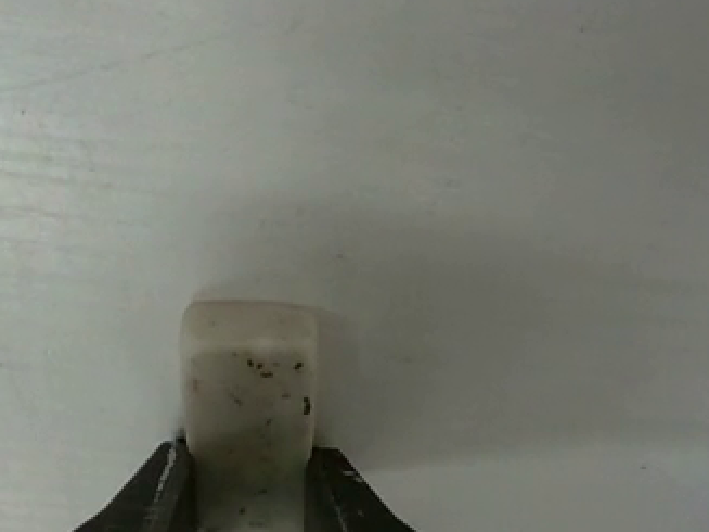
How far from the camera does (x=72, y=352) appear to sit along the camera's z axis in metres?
0.13

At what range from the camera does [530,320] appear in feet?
0.44

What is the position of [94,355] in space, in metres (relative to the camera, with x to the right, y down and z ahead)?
(-0.042, 0.014, 0.133)

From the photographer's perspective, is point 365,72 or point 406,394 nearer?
point 365,72

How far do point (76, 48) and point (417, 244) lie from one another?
0.05 metres

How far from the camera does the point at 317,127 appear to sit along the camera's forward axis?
117mm

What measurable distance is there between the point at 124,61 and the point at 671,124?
73 millimetres

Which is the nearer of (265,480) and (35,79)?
(35,79)

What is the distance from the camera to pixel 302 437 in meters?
0.13

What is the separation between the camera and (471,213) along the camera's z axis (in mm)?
125

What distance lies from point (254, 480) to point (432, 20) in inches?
2.94

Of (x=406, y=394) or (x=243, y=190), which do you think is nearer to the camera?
(x=243, y=190)

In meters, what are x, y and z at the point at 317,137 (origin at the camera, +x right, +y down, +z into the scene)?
(-0.005, -0.017, 0.118)

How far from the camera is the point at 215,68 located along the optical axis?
0.368ft

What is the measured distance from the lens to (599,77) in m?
0.12

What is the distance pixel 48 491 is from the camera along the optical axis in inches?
5.83

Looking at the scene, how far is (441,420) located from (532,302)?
2.6 cm

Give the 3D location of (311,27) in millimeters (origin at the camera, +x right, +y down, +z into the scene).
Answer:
(-6, -30, 110)

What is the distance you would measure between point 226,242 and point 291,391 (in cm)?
2.5

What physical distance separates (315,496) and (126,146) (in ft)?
0.19

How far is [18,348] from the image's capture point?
0.13 metres
